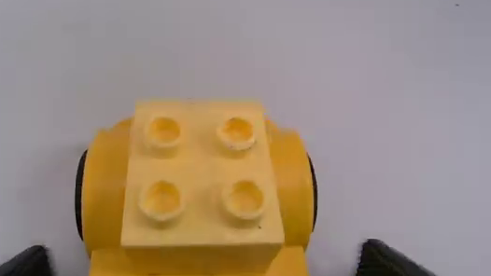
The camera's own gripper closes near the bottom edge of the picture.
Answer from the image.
To reach the light yellow block seen at (202,213), how far do I go left or right, up or down, forward or back, in inches? Reply in plain English. I can touch the light yellow block seen at (202,213) with my fingertips by moving 0.0 in to the left, 1.0 in up and 0.5 in back.
